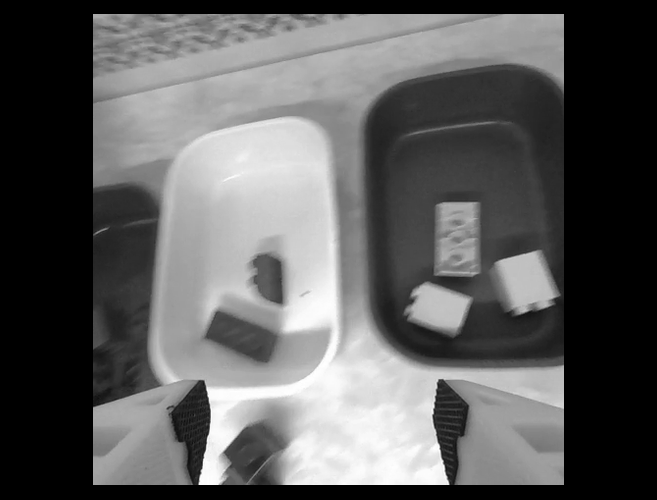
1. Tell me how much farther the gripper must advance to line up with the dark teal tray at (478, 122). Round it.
32 centimeters
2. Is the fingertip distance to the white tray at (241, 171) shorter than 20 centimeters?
No
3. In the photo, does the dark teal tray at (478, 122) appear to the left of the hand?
No
